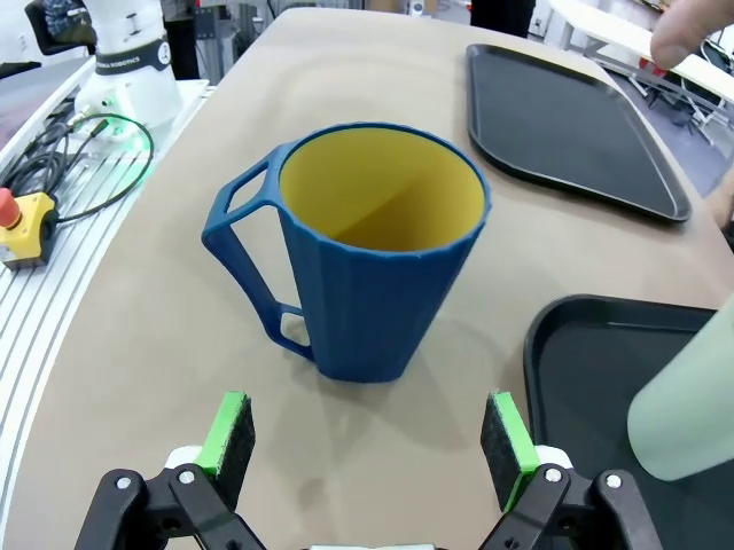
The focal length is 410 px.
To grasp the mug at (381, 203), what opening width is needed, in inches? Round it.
I'd say 4 in.

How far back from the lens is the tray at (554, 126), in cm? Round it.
Somewhere near 42 cm.

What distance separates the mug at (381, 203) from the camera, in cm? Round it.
Approximately 19 cm.

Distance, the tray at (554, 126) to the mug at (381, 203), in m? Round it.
That's roughly 0.34 m.

